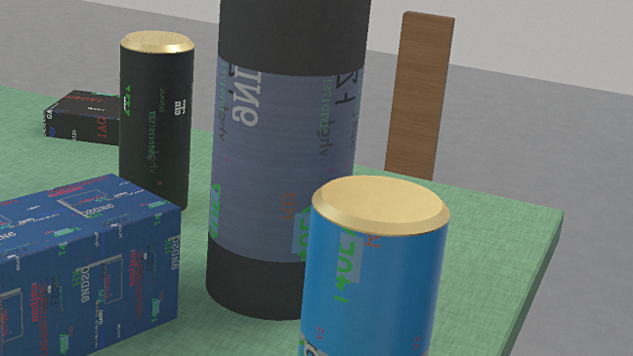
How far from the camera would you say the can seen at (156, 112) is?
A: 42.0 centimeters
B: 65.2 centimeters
B
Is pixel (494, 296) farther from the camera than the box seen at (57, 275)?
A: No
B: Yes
B
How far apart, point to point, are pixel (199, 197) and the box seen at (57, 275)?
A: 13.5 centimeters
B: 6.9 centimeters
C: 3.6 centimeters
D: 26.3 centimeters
D
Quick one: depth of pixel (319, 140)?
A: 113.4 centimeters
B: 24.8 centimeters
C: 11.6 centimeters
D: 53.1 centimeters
D
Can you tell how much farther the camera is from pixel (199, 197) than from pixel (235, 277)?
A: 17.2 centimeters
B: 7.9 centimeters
A
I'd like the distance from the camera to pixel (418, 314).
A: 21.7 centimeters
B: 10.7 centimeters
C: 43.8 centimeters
C
